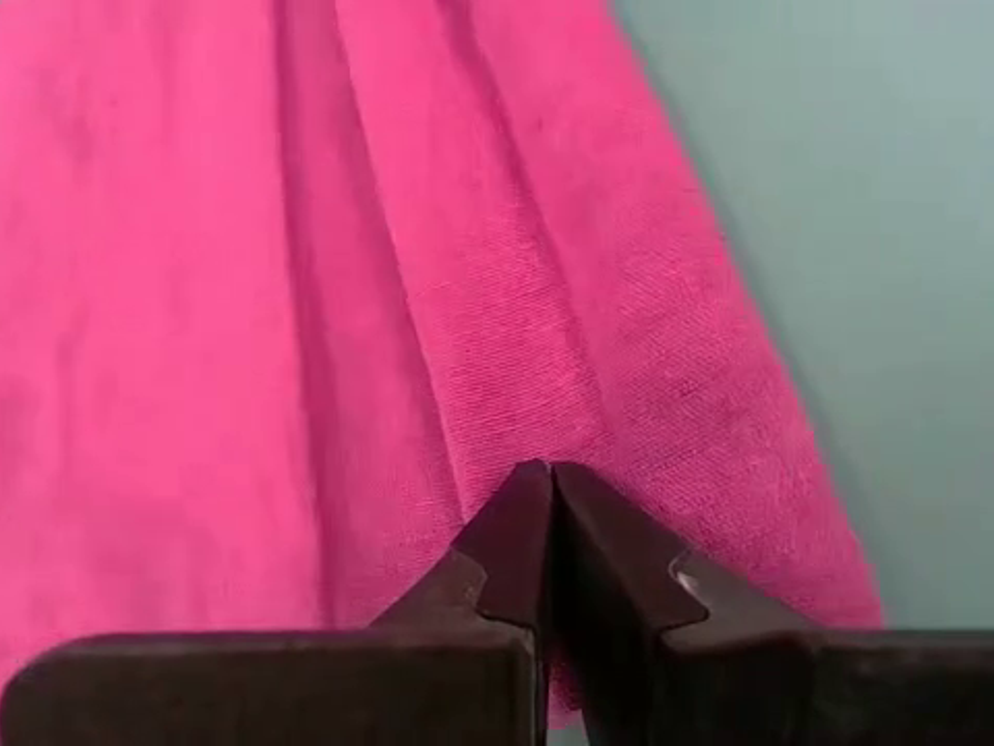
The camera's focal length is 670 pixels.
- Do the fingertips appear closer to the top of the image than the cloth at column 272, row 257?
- No
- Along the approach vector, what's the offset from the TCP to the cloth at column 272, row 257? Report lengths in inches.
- 2.3 inches
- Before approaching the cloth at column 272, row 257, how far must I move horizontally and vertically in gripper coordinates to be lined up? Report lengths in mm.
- Left: 60 millimetres, up: 29 millimetres
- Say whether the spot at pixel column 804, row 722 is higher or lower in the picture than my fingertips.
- Lower
